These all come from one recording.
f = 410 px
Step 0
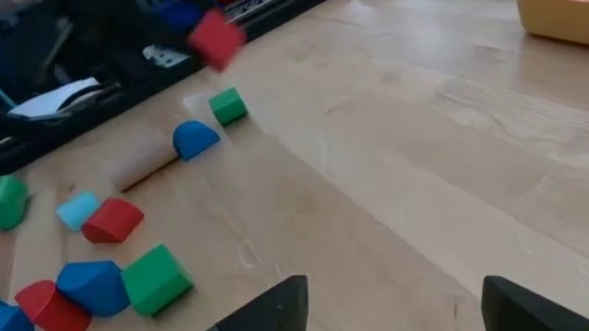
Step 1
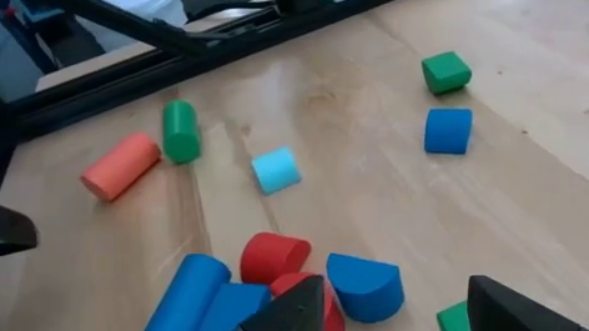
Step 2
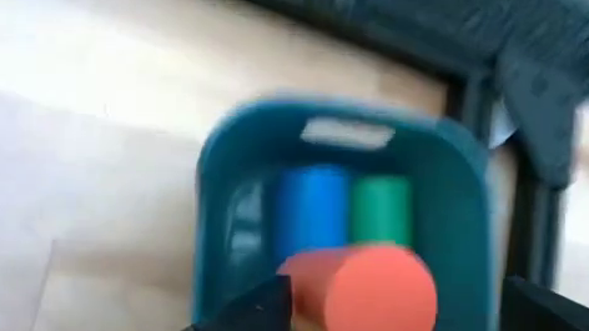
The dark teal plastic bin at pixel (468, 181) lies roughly 63 mm from the fingertips.
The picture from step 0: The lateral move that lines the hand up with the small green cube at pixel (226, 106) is 134 mm left.
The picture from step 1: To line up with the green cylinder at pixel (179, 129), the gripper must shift left.
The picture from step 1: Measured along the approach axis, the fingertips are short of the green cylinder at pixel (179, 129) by 248 mm.
